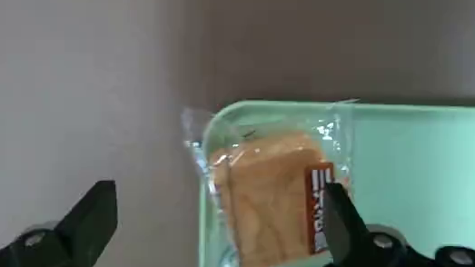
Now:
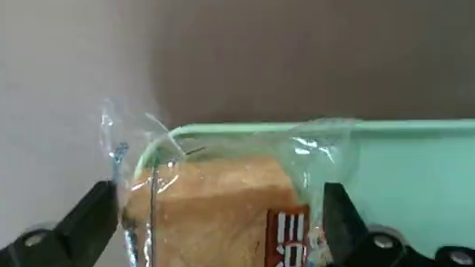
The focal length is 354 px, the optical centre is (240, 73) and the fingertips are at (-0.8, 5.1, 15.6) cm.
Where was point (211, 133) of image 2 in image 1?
[259, 110]
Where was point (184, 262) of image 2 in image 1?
[253, 208]
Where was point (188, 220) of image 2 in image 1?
[252, 179]
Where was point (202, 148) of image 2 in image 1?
[254, 131]
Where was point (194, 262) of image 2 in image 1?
[259, 208]
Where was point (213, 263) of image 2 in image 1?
[272, 207]
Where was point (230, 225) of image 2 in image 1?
[279, 180]
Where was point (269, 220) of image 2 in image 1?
[306, 174]
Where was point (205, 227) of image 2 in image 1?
[264, 183]
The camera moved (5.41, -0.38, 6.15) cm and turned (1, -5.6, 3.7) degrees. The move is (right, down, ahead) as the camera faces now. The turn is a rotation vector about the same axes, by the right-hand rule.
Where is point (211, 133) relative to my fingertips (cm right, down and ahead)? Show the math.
Match in image 1: (259, 110)
Lens distortion: small
With the camera's turn undone = (259, 110) rotated by (-1, 5.6, -3.7) degrees = (297, 114)
Disparity in x = 297 - 211 = 86 px
Pixels from centre = 297 - 240 = 57 px
Depth = (focal length · move right - pixels from centre · move ahead) / disparity = (354 · 5.41 - 57 · 6.15) / 86 = (1915.14 - 350.55) / 86 = 1564.59 / 86 = 18.2 cm
Right of the camera = (x - centre x) · depth / focal length = (211 - 240) · 18.2 / 354 = -1.5 cm
Down from the camera = (y - centre y) · depth / focal length = (133 - 73) · 18.2 / 354 = 3.1 cm
From the fingertips = (right, down, depth) - fingertips = (-1.5, 3.1, 18.2) - (-0.8, 5.1, 15.6) = (-0.7, -2.0, 2.6) cm
Is that point where the fingertips would close? no
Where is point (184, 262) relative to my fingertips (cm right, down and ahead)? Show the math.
Match in image 1: (253, 208)
Lens distortion: small
With the camera's turn undone = (253, 208) rotated by (-1, 5.6, -3.7) degrees = (297, 214)
Disparity in x = 297 - 184 = 113 px
Pixels from centre = 297 - 240 = 57 px
Depth = (focal length · move right - pixels from centre · move ahead) / disparity = (354 · 5.41 - 57 · 6.15) / 113 = (1915.14 - 350.55) / 113 = 1564.59 / 113 = 13.8 cm
Right of the camera = (x - centre x) · depth / focal length = (184 - 240) · 13.8 / 354 = -2.2 cm
Down from the camera = (y - centre y) · depth / focal length = (262 - 73) · 13.8 / 354 = 7.4 cm
From the fingertips = (right, down, depth) - fingertips = (-2.2, 7.4, 13.8) - (-0.8, 5.1, 15.6) = (-1.4, 2.3, -1.8) cm
Is that point where the fingertips would close? no
